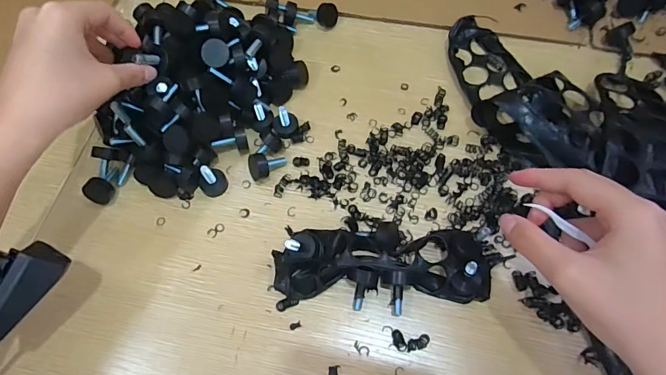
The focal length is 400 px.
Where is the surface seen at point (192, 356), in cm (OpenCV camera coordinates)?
(-11.0, 13.3, 31.8)

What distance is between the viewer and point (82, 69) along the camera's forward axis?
11.09 inches

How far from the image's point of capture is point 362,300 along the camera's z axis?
325 millimetres

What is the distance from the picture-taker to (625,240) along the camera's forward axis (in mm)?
210

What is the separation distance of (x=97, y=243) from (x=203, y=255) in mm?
98

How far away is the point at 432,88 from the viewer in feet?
1.36

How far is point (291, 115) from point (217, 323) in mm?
200

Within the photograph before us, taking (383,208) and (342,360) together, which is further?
(383,208)

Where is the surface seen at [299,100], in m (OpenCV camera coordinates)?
(-0.034, -0.090, 0.419)

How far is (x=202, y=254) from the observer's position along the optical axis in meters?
0.35

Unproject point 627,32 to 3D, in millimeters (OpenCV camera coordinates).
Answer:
(298, -157, 410)

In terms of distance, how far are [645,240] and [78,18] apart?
37.5 cm

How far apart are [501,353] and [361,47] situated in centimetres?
32.9

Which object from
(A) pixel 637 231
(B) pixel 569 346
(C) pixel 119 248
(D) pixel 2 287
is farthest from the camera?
(C) pixel 119 248

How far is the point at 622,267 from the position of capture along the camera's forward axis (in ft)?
0.68

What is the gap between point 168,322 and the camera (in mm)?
329

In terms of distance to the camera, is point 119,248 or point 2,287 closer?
point 2,287

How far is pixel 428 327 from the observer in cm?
31.7

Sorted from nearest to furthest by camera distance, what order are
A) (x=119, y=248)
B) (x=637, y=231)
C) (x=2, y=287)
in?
(x=637, y=231) → (x=2, y=287) → (x=119, y=248)

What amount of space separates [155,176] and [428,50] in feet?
1.00

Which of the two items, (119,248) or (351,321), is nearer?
(351,321)

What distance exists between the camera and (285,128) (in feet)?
1.29

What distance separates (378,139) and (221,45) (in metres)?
0.17
